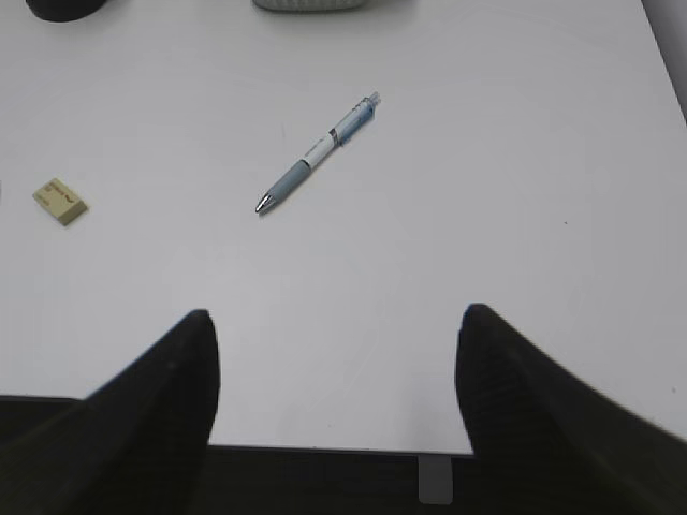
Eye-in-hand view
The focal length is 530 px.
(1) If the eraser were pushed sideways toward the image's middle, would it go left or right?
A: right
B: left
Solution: A
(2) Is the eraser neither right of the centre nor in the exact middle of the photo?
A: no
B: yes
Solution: B
